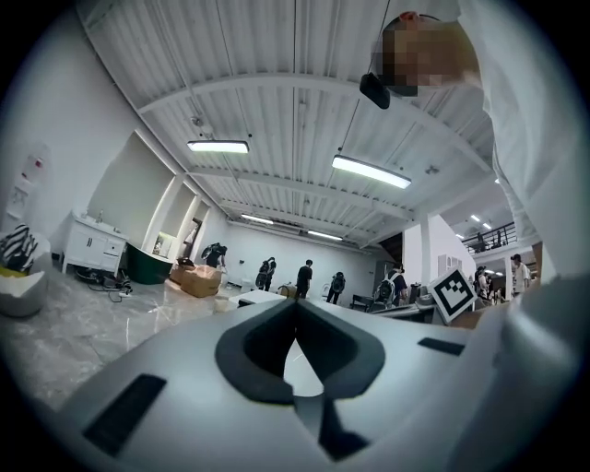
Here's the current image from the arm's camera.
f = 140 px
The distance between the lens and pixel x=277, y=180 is 2764 mm.
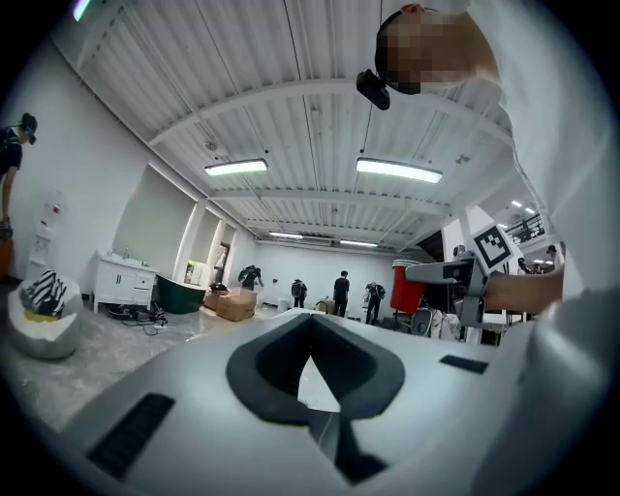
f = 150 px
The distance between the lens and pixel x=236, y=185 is 2903 mm.
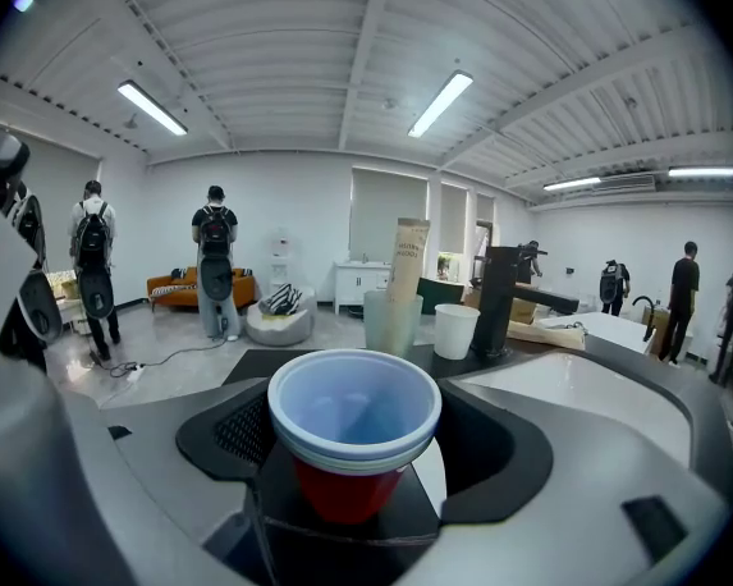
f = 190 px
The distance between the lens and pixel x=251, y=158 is 2557 mm.
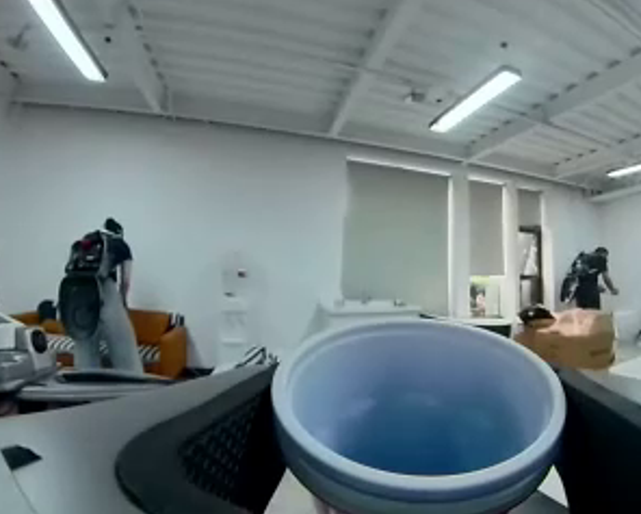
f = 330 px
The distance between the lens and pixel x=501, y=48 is 1895 mm.
